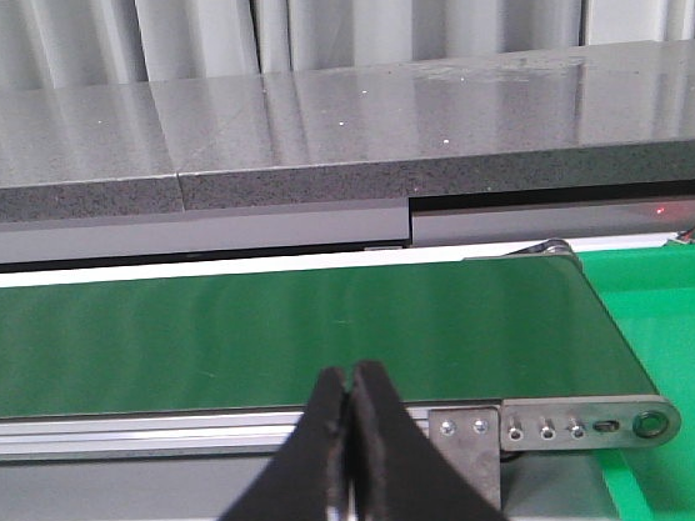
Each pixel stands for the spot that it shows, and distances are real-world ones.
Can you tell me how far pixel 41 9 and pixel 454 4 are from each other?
696 mm

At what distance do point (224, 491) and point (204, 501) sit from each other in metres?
0.01

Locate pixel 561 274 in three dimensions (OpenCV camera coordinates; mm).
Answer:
(138, 9, 393)

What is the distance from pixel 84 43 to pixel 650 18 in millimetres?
967

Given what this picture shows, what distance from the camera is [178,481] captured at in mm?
362

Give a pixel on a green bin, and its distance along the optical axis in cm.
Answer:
(686, 335), 43.2 cm

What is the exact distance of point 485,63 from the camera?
3.243 feet

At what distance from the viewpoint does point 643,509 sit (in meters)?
0.28

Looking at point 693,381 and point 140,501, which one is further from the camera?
point 693,381

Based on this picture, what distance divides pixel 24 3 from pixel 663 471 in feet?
3.91

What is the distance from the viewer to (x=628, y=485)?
28.9 cm

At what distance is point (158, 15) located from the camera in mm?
1034

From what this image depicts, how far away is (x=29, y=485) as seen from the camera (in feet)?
1.22

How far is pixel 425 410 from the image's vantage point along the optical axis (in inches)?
11.60

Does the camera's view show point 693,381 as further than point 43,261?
No

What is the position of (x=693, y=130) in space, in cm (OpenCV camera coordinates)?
(31.6, -11.9, 55.8)

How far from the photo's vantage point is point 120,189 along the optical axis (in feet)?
1.94

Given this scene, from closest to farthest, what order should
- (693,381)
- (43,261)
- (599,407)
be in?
(599,407), (693,381), (43,261)
